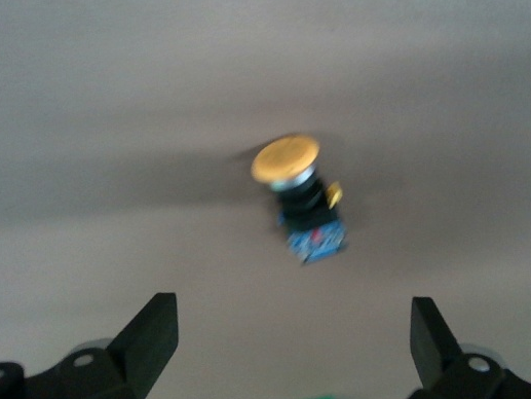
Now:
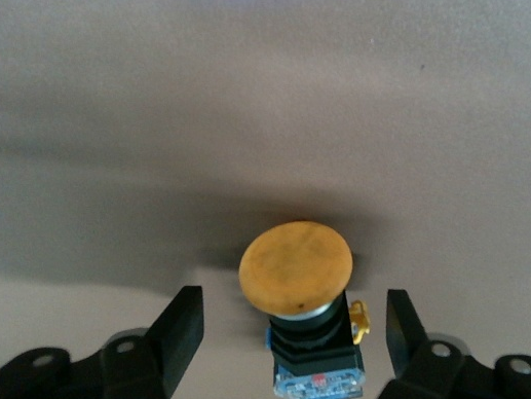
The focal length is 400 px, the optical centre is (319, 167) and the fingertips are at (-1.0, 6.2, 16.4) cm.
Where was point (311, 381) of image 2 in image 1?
[310, 237]
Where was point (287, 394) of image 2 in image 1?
[297, 254]
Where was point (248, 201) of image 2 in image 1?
[252, 130]
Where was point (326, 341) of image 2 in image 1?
[313, 205]
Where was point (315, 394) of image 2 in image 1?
[315, 251]
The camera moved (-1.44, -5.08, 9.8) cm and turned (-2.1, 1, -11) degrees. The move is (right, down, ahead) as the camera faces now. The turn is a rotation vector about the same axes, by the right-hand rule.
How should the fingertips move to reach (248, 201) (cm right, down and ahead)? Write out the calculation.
Same point in image 1: (252, 130)
Lens distortion: small
With the camera's turn undone = (252, 130) rotated by (2.1, -1, 11) degrees = (254, 102)
Shift in y = 102 - 201 = -99 px
Pixels from centre = 102 - 167 = -65 px
Depth = (focal length * move down - pixels from centre * move ahead) / shift = (400 * (-5.08) - (-65) * 9.8) / (-99) = (-2032 - (-637)) / (-99) = -1395 / (-99) = 14.1 cm
Right of the camera = (x - centre x) * depth / focal length = (248 - 319) * 14.1 / 400 = -2.5 cm
Down from the camera = (y - centre y) * depth / focal length = (201 - 167) * 14.1 / 400 = 1.2 cm
From the fingertips = (right, down, depth) - fingertips = (-2.5, 1.2, 14.1) - (-1.0, 6.2, 16.4) = (-1.5, -5.0, -2.3) cm
Between the fingers? no
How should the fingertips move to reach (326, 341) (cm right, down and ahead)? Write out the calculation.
Same point in image 1: (313, 205)
Lens distortion: small
With the camera's turn undone = (313, 205) rotated by (2.1, -1, 11) degrees = (300, 188)
Shift in y = 188 - 341 = -153 px
Pixels from centre = 188 - 167 = 21 px
Depth = (focal length * move down - pixels from centre * move ahead) / shift = (400 * (-5.08) - 21 * 9.8) / (-153) = (-2032 - 205.8) / (-153) = -2237.8 / (-153) = 14.6 cm
Right of the camera = (x - centre x) * depth / focal length = (326 - 319) * 14.6 / 400 = 0.3 cm
Down from the camera = (y - centre y) * depth / focal length = (341 - 167) * 14.6 / 400 = 6.4 cm
From the fingertips = (right, down, depth) - fingertips = (0.3, 6.4, 14.6) - (-1.0, 6.2, 16.4) = (1.3, 0.2, -1.8) cm
Between the fingers? yes
